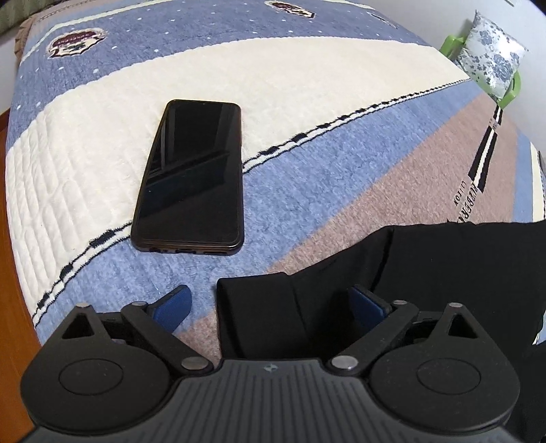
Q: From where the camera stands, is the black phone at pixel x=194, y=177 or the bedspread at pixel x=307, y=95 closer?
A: the black phone
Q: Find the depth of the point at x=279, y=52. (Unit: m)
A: approx. 0.33 m
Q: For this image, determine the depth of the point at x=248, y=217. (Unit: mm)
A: approx. 187 mm
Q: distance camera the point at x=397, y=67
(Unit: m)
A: approx. 0.44 m
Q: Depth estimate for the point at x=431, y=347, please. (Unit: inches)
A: approx. 2 in
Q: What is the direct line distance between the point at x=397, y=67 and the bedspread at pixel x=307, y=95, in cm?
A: approx. 35 cm
